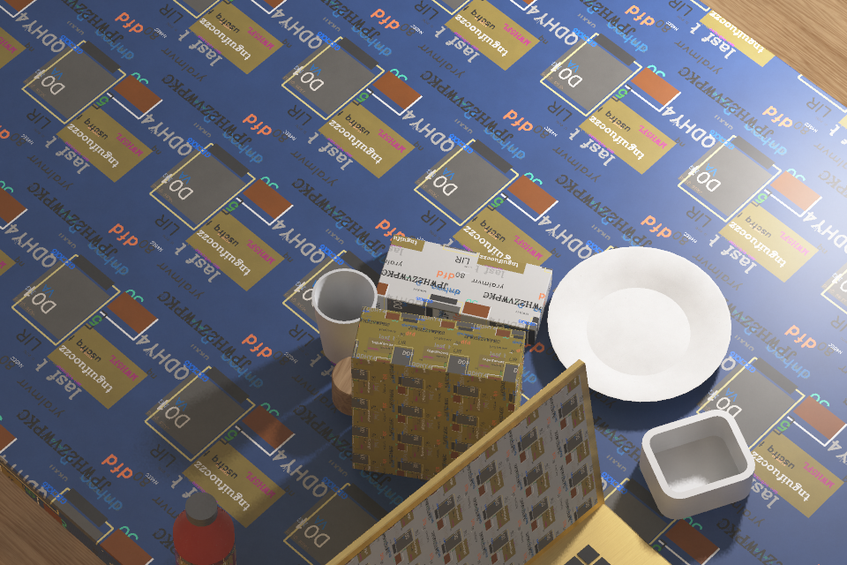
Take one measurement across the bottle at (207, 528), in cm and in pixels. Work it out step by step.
Physical span ≈ 5.7 cm
Opposite edges: (173, 528), (233, 528)
Span in the image = 233 - 173 = 60 px
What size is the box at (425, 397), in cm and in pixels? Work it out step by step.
Physical span ≈ 15.6 cm
Opposite edges: (351, 386), (512, 411)
Span in the image = √((512 - 351)² + (411 - 386)²) = 163 px
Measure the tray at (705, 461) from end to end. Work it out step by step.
Physical span ≈ 10.5 cm
Opposite edges: (646, 480), (747, 448)
Span in the image = √((747 - 646)² + (480 - 448)²) = 106 px
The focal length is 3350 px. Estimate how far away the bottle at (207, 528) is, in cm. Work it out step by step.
Distance from the camera = focal length × physical span / span in the image = 3350 × 5.7 / 60 = 318.2 cm
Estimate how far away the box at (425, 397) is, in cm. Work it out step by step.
Distance from the camera = focal length × physical span / span in the image = 3350 × 15.6 / 163 = 320.6 cm
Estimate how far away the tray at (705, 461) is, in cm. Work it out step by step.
Distance from the camera = focal length × physical span / span in the image = 3350 × 10.5 / 106 = 331.8 cm
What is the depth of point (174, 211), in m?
3.504
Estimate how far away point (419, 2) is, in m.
3.659
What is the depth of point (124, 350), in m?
3.410
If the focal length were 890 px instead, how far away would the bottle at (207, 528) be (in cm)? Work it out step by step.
Distance from the camera = focal length × physical span / span in the image = 890 × 5.7 / 60 = 84.5 cm
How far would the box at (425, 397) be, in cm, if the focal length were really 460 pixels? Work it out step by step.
Distance from the camera = focal length × physical span / span in the image = 460 × 15.6 / 163 = 44.0 cm
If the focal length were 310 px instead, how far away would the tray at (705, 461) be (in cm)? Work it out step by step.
Distance from the camera = focal length × physical span / span in the image = 310 × 10.5 / 106 = 30.7 cm
